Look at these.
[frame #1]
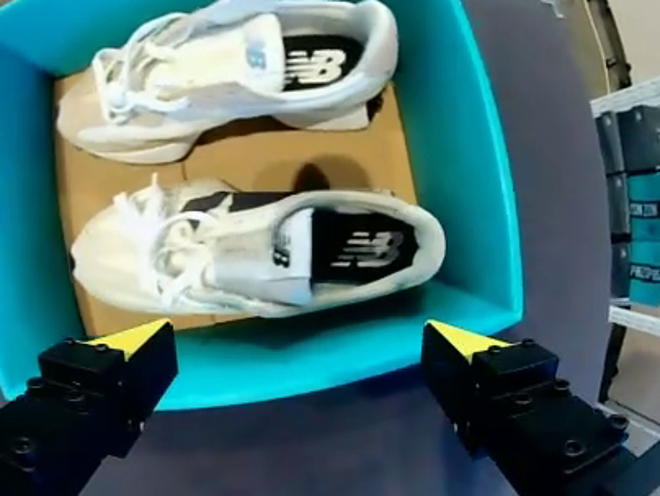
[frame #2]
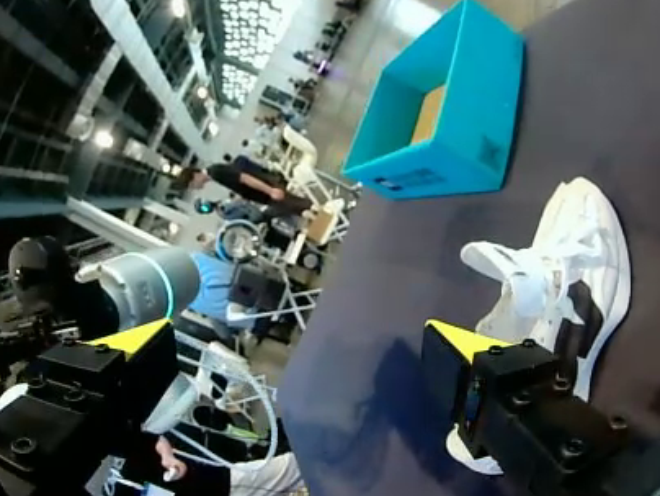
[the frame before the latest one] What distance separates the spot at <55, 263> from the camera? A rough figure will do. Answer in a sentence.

Its depth is about 10 inches.

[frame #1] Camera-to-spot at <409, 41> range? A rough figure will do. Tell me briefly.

10 inches from the camera.

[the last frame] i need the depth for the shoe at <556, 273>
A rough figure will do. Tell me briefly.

Around 9 inches.

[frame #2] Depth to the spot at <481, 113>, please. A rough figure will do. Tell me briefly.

Looks like 17 inches.

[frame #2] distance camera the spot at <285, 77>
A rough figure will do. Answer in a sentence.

I'd estimate 259 inches.

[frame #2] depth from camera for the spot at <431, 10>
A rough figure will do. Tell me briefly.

Roughly 121 inches.

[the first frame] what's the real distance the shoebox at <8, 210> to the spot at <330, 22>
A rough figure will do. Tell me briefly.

Somewhere around 12 inches.

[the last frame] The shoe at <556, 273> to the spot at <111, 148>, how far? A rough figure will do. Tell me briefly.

Looks like 298 inches.

